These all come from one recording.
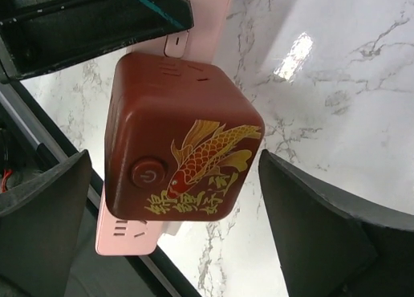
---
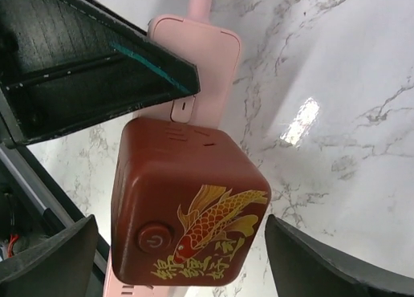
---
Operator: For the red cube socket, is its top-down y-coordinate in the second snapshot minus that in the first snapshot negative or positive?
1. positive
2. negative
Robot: 1.
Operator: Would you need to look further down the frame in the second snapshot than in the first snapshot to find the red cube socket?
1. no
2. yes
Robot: 2.
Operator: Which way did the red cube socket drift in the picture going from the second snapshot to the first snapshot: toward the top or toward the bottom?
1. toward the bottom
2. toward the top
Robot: 2.
